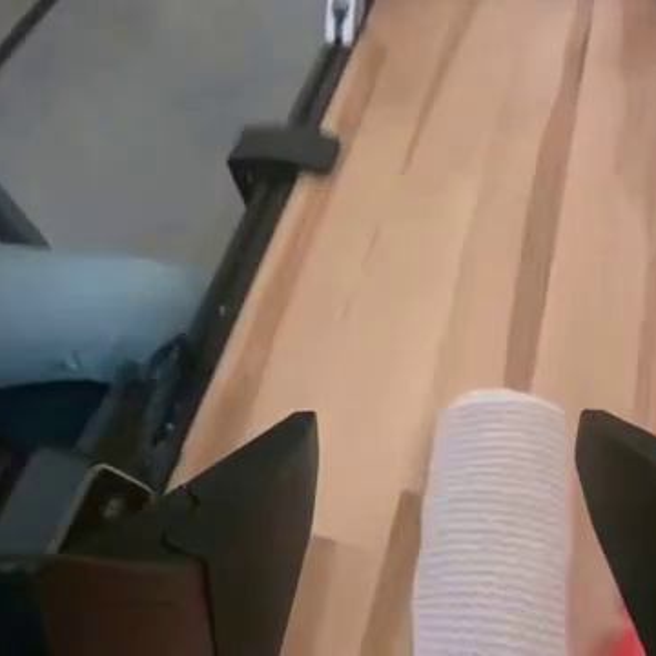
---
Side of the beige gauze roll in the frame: right.
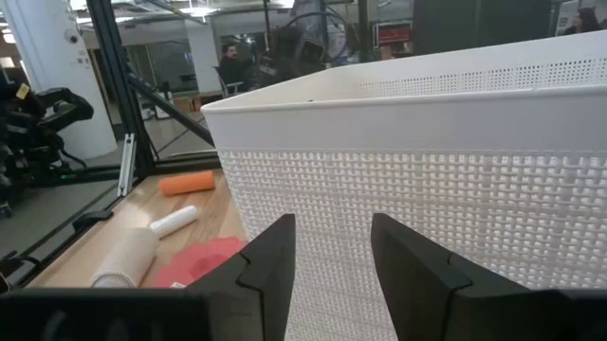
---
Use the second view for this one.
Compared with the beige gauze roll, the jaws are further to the right in the image.
